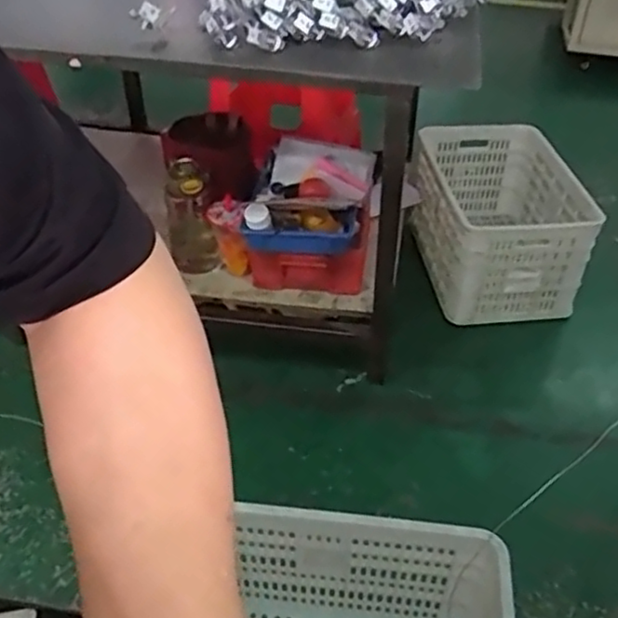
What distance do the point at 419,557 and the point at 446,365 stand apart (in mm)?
677

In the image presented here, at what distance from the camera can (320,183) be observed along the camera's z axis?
4.735ft

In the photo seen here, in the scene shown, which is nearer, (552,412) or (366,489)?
(366,489)

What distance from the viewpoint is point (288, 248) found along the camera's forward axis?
4.630 feet

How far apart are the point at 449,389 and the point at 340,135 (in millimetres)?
784

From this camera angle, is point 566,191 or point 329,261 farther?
point 566,191

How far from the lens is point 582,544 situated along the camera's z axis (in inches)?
48.69

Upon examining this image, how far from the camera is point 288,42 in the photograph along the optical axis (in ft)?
3.806

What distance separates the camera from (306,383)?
1497mm

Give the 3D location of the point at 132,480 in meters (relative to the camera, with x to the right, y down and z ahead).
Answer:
(-0.068, 0.067, 0.263)

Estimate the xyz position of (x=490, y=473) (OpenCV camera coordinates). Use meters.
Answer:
(0.379, 0.344, 1.363)

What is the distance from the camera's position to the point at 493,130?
1.856m

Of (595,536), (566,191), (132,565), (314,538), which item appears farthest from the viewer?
(566,191)

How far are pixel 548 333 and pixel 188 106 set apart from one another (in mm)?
1045

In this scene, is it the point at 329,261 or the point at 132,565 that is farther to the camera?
the point at 329,261

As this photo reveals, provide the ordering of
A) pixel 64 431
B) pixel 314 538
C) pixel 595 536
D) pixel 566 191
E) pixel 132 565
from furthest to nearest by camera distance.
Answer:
pixel 566 191
pixel 595 536
pixel 314 538
pixel 64 431
pixel 132 565

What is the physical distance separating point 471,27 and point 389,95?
19.1 centimetres

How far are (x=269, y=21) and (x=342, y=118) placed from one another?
739 millimetres

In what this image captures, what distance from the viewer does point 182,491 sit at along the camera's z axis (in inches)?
10.56

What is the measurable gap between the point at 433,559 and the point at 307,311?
66.6cm

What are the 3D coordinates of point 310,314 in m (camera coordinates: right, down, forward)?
(0.004, 0.012, 1.497)

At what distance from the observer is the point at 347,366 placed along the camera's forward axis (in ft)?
4.872

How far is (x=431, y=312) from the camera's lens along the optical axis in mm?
1699
